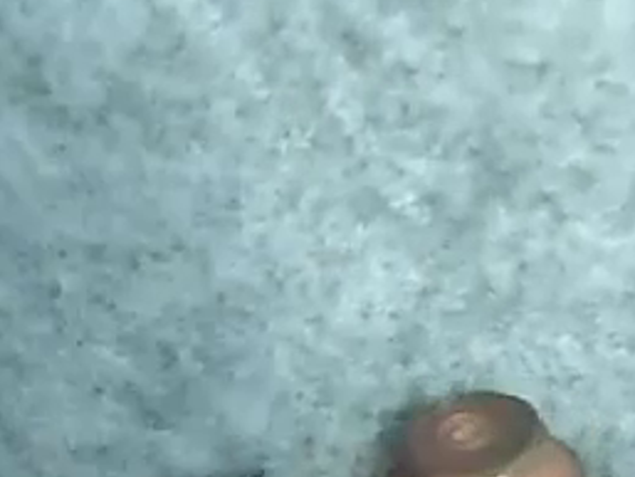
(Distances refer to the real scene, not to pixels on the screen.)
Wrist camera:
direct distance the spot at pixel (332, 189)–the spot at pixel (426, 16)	1.8 centimeters
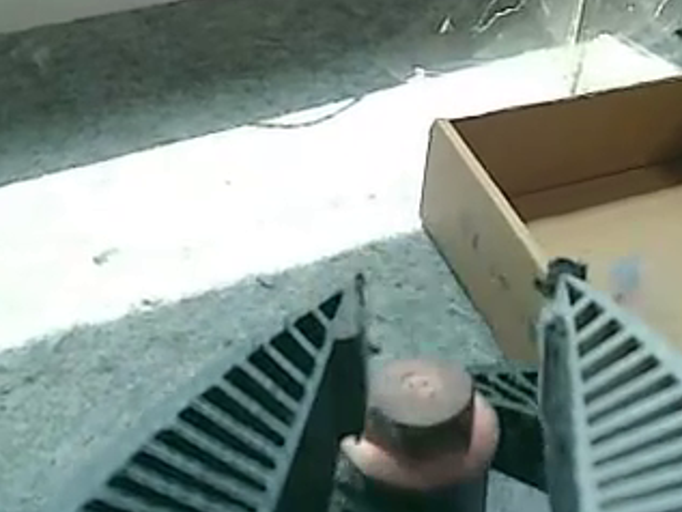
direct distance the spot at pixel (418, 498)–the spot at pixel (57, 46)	40.9 centimeters
